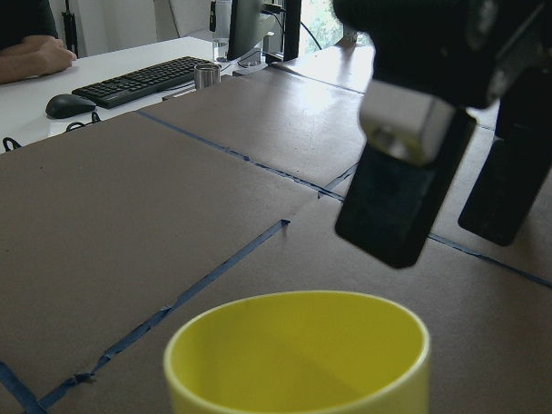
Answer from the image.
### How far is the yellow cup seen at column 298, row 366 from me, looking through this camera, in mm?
~163 mm

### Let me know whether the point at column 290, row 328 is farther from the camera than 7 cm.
yes

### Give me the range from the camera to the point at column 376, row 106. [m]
~0.092 m

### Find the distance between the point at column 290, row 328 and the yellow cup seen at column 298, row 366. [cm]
~1.5 cm

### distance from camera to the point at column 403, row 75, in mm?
~87 mm

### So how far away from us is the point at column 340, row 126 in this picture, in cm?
~75.0 cm

